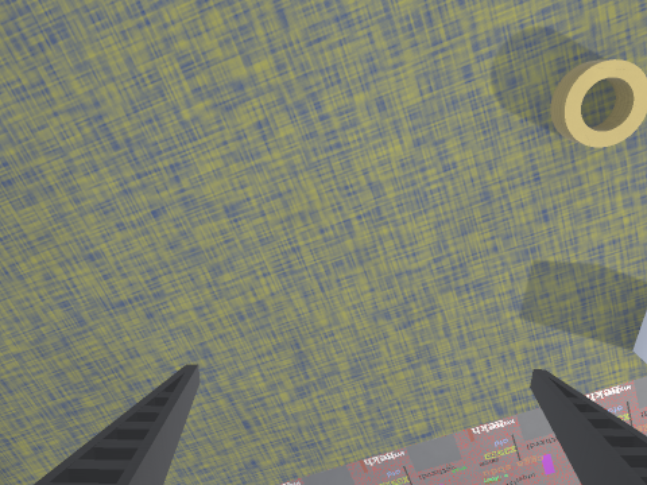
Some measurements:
Q1. What's the depth to the spot at pixel (503, 241)?
A1. Approx. 333 millimetres

Q2. Tell me how far into the scene the spot at pixel (290, 403) sits, measured from the camera.
A2. Approx. 384 millimetres

Q3. Give an estimate of the distance between the spot at pixel (59, 359) and the spot at pixel (425, 248).
A3. Approx. 298 millimetres

